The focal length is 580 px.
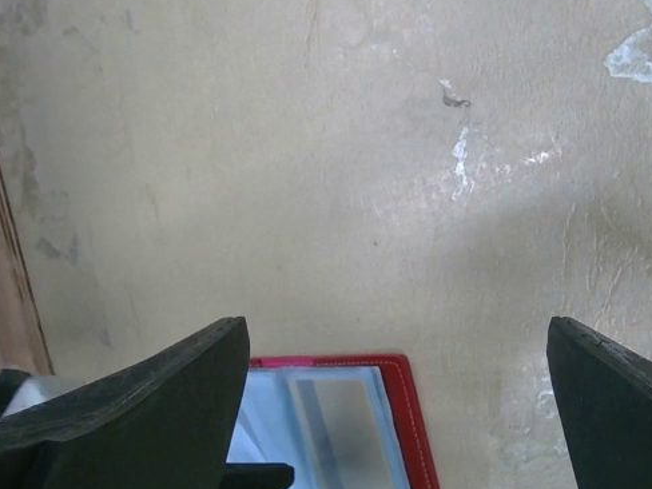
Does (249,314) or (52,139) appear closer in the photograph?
(249,314)

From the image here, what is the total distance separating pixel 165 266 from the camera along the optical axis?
1.279 feet

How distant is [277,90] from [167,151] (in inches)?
4.01

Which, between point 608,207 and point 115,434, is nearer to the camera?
point 115,434

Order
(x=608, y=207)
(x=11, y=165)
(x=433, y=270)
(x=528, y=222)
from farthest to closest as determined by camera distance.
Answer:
(x=11, y=165)
(x=433, y=270)
(x=528, y=222)
(x=608, y=207)

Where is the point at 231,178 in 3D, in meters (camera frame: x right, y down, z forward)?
(-0.050, -0.037, 0.328)

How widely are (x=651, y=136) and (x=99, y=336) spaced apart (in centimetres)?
41.4

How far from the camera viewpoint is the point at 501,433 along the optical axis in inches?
9.68

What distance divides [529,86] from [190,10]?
0.201 meters

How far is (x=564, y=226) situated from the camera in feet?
0.684

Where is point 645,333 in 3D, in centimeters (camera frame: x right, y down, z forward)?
(11.5, 3.2, 19.6)

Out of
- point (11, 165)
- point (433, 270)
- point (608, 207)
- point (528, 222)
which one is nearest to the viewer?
point (608, 207)

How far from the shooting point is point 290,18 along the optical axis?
278mm

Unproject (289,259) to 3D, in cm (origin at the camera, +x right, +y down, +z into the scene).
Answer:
(-1.8, 0.8, 31.2)

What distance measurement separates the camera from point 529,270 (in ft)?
0.726

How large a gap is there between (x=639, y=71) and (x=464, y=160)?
0.074 meters

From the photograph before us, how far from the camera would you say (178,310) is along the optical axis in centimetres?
38.9

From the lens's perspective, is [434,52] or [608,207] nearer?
[608,207]

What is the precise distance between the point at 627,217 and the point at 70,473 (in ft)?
0.605

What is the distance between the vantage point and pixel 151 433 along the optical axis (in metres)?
0.096

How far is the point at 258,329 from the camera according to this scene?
13.41 inches

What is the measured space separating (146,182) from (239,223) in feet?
0.289

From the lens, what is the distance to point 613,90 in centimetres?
18.7
